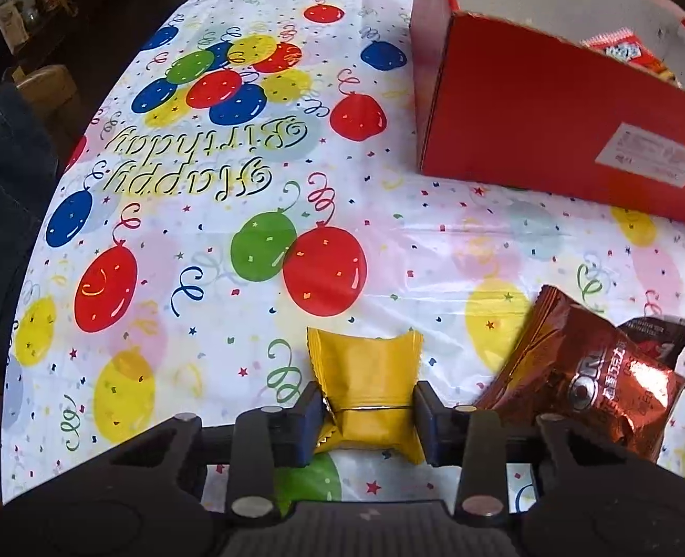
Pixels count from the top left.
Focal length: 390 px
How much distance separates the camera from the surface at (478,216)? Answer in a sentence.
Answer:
The depth is 21.2 centimeters.
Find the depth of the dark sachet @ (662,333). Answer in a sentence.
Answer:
It's 13.8 centimeters away.
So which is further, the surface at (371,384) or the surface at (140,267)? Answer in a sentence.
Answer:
The surface at (140,267) sits farther back.
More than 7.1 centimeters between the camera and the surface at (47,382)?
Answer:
yes
